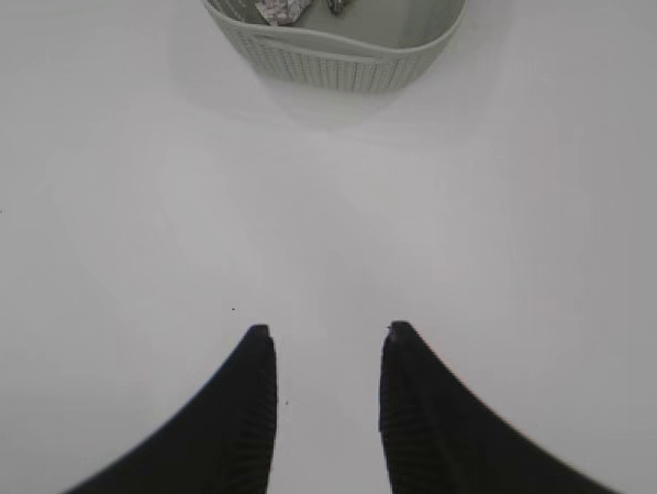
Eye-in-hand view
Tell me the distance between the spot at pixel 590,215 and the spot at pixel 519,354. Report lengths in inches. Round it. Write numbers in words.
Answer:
Four inches
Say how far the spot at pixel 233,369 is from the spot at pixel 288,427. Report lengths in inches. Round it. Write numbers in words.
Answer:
Ten inches
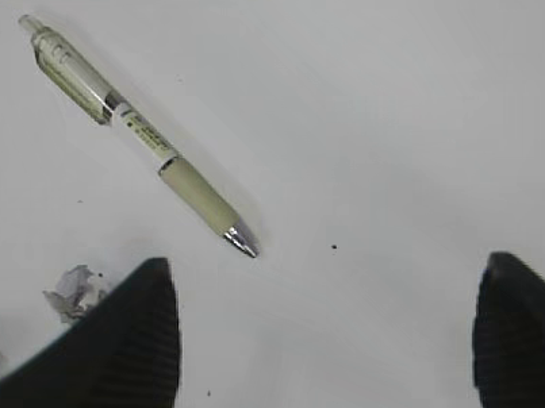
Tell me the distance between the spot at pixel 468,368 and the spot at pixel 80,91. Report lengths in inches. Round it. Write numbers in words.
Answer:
Eight inches
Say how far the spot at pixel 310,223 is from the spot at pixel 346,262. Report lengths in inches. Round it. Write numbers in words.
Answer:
One inch
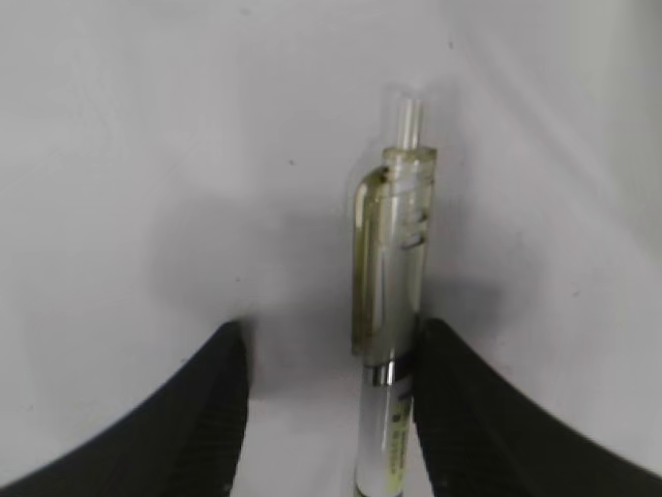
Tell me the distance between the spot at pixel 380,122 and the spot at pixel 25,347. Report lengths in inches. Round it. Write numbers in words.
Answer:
Four inches
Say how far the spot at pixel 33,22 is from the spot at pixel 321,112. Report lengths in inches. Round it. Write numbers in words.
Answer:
Two inches
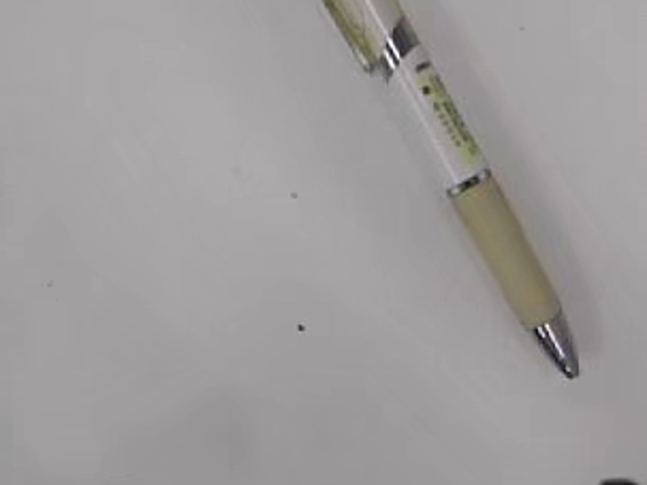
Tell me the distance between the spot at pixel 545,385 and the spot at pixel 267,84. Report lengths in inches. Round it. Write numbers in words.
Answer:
Four inches
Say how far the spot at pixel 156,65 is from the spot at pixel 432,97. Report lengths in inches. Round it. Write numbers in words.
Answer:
Three inches
